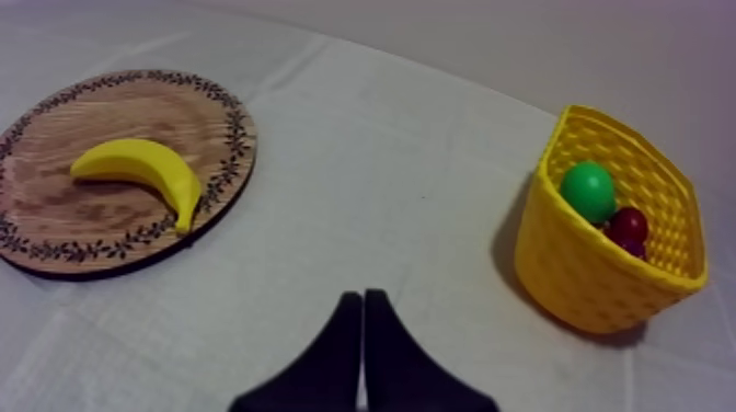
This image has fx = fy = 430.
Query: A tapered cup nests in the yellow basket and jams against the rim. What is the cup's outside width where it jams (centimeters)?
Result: 21.8 centimeters
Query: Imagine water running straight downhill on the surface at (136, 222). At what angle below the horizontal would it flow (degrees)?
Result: 11 degrees
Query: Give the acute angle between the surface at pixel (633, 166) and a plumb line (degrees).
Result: 7 degrees
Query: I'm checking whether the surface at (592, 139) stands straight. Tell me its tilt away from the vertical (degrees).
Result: 7 degrees
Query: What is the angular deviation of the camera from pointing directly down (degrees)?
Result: 46 degrees
